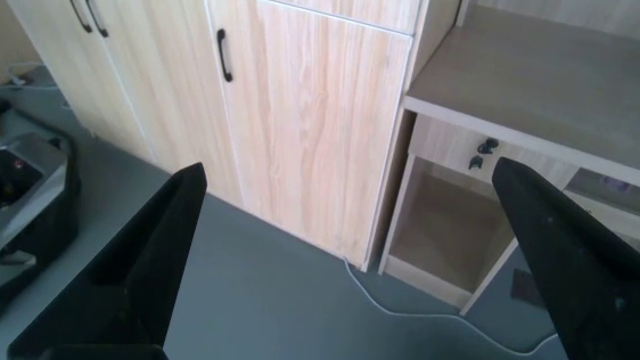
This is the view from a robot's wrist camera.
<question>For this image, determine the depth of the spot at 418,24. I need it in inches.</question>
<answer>21.9 inches.</answer>
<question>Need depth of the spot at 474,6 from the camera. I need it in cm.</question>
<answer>83.3 centimetres.</answer>
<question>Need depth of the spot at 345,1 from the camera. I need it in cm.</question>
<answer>57.4 centimetres.</answer>
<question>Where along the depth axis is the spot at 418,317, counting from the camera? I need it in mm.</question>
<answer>992 millimetres.</answer>
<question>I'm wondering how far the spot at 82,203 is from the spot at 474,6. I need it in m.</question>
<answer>1.219 metres.</answer>
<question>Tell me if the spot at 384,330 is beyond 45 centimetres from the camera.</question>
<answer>Yes.</answer>
